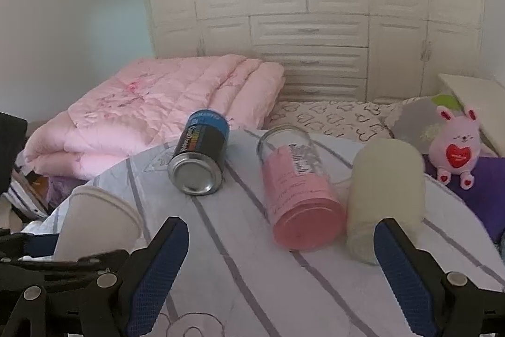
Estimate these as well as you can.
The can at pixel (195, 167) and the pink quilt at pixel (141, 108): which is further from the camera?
The pink quilt
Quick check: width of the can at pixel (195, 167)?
2.2 in
